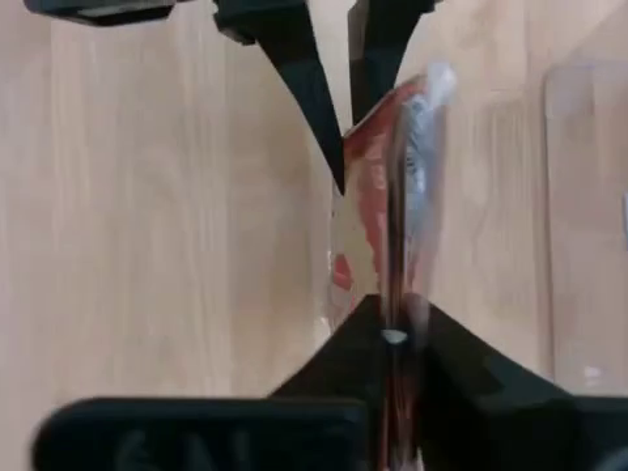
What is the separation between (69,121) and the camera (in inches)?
9.42

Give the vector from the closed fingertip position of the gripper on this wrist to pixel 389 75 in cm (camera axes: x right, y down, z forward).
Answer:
(0.9, -7.7, 4.4)

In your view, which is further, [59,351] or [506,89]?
[506,89]

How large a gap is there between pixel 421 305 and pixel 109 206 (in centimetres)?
20.6

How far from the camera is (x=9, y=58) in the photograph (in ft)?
0.781

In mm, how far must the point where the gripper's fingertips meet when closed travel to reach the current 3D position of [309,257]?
140

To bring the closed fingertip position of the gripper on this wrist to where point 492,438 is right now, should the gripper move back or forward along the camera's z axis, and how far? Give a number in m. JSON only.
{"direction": "back", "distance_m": 0.058}

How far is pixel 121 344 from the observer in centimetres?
23.7

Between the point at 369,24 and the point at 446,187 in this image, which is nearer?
the point at 369,24

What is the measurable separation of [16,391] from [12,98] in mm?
155

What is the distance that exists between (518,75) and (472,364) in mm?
254

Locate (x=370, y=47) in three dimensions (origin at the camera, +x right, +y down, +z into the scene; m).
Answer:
(0.020, -0.065, 0.146)

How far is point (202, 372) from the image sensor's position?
239 millimetres

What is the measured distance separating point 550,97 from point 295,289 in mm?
203

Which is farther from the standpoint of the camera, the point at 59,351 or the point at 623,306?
the point at 623,306

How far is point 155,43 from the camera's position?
9.62 inches

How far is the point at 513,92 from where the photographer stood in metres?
0.260

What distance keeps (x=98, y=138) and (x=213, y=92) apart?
6.7 centimetres

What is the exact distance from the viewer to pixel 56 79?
0.240 meters

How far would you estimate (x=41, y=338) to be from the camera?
0.234 m

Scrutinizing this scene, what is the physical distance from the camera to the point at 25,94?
0.238 metres

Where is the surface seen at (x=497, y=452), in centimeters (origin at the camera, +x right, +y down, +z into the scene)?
(2.2, 2.6, 4.9)

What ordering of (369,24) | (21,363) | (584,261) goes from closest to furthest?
(369,24)
(21,363)
(584,261)

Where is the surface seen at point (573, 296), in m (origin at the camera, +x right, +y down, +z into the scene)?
(0.166, 0.039, 0.256)

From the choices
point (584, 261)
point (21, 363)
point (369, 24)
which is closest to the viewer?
point (369, 24)

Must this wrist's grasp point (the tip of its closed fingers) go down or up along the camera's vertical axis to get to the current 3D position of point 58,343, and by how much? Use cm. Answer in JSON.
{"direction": "down", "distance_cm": 3.8}

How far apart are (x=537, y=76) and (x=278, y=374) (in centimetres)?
24.5
